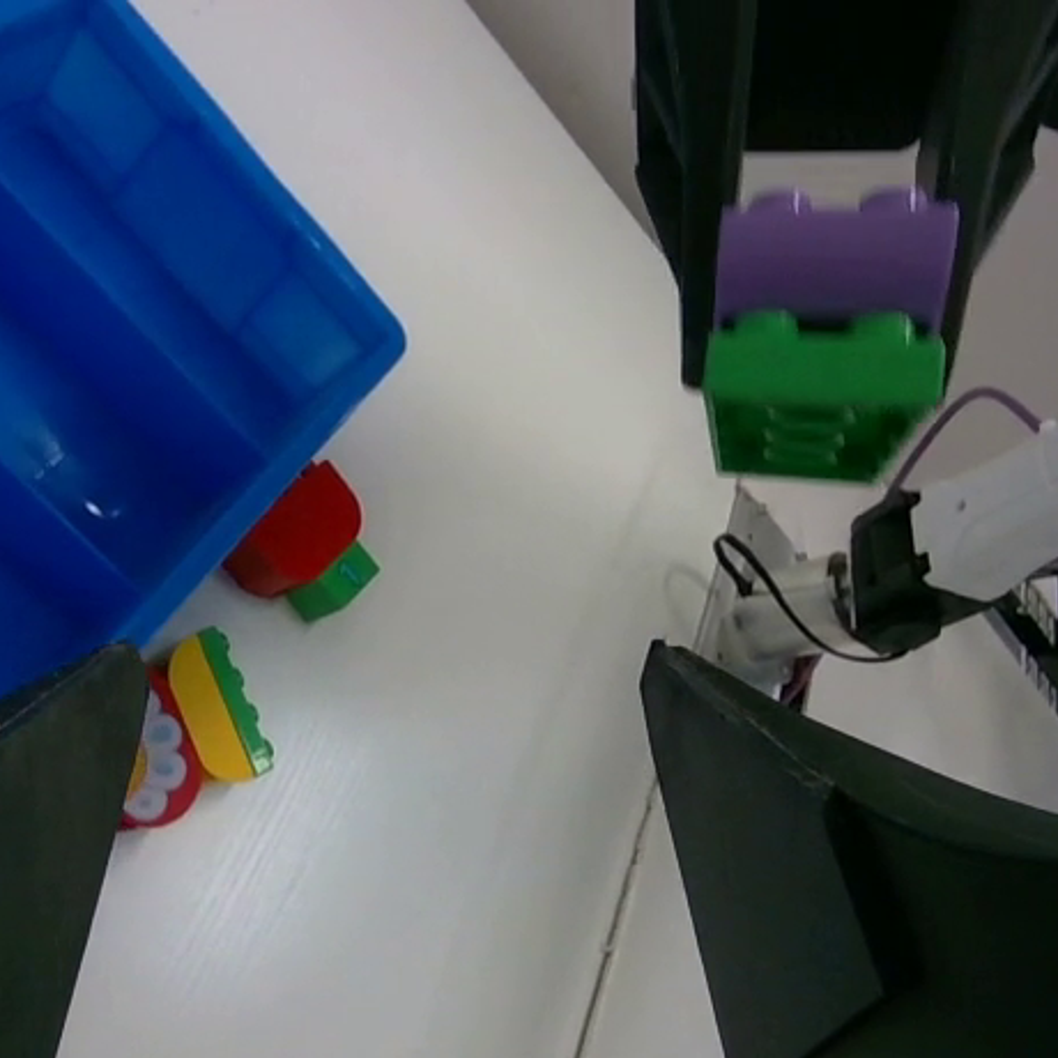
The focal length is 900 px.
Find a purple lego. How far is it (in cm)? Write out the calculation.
Pixel: (842, 263)
Edge pixels: (719, 253), (951, 260)
Span in pixels = sqrt((951 - 719)^2 + (260 - 253)^2) = 232 px
Real span ≈ 3.2 cm
Depth = focal length * real span / span in pixels = 900 * 3.2 / 232 = 12.4 cm
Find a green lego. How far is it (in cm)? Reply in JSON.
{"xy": [801, 403], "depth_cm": 13.3}
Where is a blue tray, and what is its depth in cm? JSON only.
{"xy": [24, 339], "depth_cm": 38.0}
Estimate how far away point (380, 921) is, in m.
0.414
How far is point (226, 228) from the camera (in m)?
0.407
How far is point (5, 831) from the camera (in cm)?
10.2
